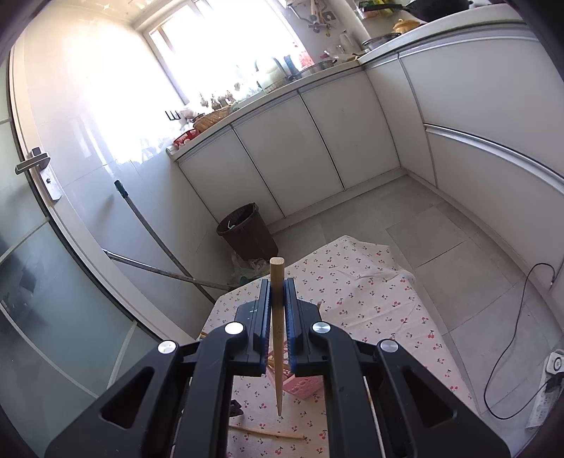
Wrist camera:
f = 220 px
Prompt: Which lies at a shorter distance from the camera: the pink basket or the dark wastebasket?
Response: The pink basket.

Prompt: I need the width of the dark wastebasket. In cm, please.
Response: 21.9cm.

